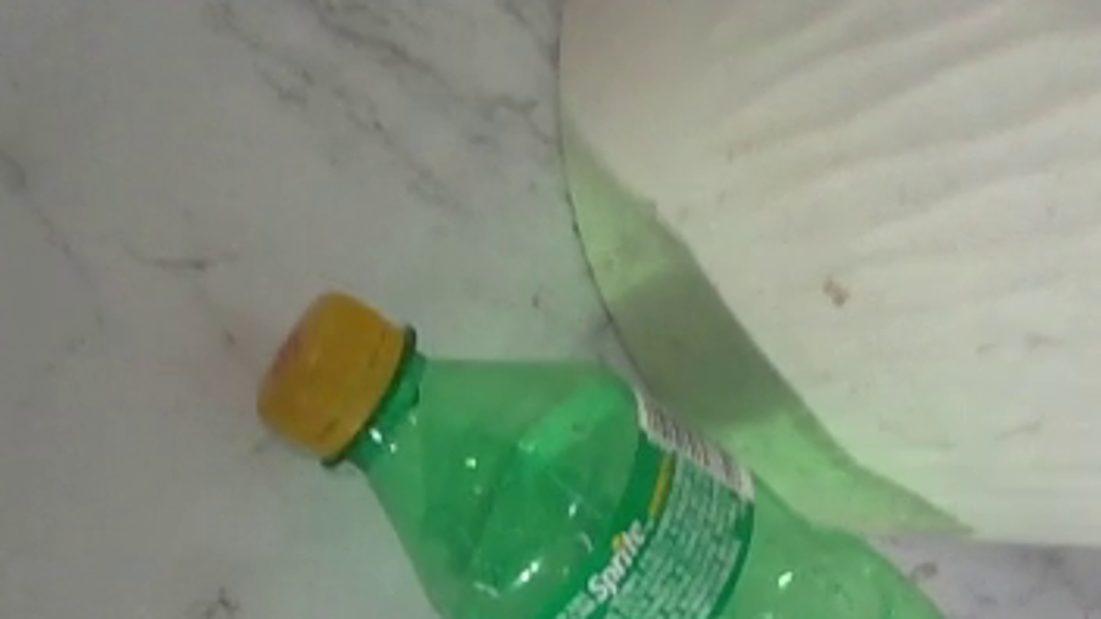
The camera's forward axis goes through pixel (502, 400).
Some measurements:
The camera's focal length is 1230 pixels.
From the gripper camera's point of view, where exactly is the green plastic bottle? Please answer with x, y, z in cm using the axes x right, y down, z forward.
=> [1.3, 2.4, 23.1]
